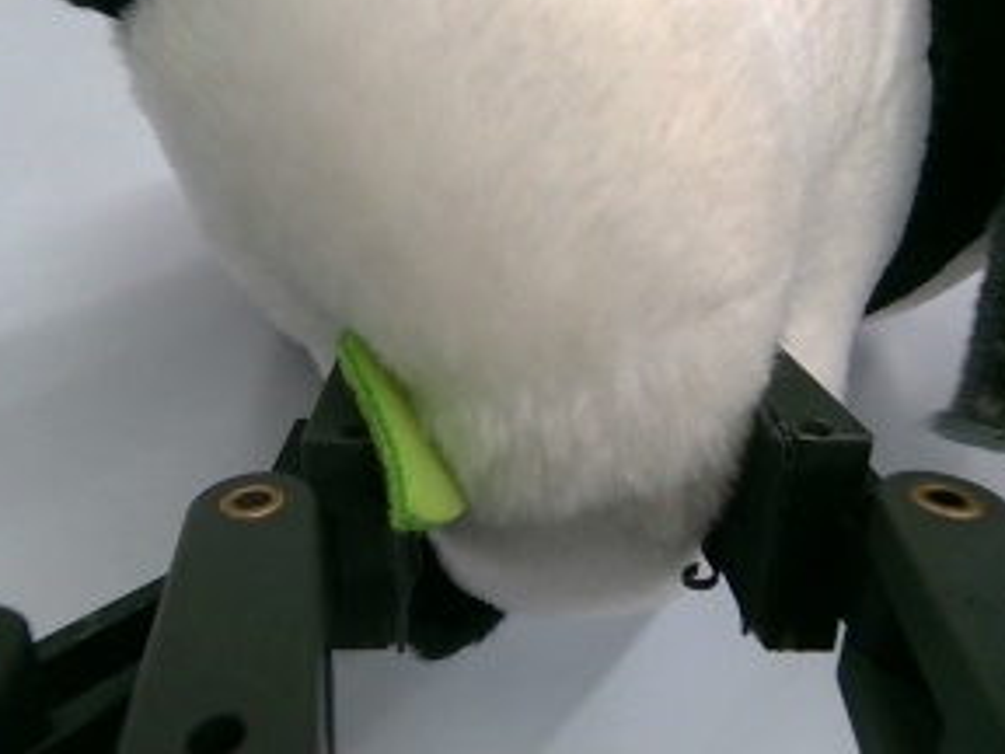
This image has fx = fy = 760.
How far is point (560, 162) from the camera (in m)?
0.070
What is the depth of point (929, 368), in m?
0.275
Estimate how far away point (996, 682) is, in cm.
5.0
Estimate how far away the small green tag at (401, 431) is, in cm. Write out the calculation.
True size ≈ 1.9 cm
Endpoints: (378, 360), (433, 529)
Size in the image = √((433 - 378)² + (529 - 360)²) = 178 px
Distance from the camera = focal length × true size / size in the image = 760 × 1.9 / 178 = 8.1 cm
